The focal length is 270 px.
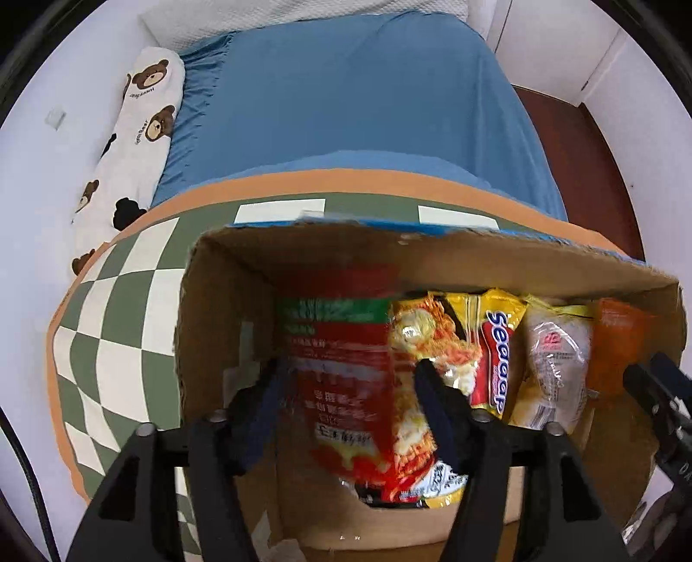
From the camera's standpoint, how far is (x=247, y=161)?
1.895 feet

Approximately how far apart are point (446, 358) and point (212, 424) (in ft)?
0.376

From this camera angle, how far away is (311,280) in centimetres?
13.0

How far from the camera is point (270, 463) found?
14.0cm

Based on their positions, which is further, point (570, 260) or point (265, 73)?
point (265, 73)

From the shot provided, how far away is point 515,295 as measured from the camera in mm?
143

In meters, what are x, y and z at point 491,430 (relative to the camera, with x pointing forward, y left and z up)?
(0.063, -0.042, -0.041)

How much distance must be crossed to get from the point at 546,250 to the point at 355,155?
0.707ft

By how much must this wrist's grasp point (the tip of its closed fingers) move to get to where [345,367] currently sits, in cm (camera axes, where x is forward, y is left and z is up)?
(1.4, 0.1, -0.6)

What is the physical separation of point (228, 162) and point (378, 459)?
27.95 inches

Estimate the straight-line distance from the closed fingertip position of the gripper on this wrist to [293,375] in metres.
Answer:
0.044

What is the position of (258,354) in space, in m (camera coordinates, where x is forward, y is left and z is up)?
(0.127, 0.045, -0.031)

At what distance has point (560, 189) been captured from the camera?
20.21 inches

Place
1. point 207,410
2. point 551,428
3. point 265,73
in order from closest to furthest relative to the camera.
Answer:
point 551,428
point 207,410
point 265,73

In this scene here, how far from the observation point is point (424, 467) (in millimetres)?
129

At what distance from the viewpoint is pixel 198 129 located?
61.3cm

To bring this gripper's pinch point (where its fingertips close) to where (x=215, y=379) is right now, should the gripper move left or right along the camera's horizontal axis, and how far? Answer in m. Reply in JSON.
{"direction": "left", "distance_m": 0.051}

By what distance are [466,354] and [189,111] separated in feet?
3.347

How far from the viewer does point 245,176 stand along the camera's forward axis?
22.0cm

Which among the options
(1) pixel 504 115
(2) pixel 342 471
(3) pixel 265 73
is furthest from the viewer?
(3) pixel 265 73

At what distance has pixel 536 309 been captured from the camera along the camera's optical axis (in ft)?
0.485

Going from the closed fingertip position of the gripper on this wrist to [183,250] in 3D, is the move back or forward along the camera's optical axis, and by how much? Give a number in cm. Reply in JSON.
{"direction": "forward", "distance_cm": 6.1}

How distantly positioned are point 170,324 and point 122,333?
0.066 meters

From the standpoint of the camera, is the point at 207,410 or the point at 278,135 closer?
the point at 207,410

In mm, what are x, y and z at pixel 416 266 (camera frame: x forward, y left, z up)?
(107, -28, 11)

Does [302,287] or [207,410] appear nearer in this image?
[207,410]

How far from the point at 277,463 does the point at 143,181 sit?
0.840 metres
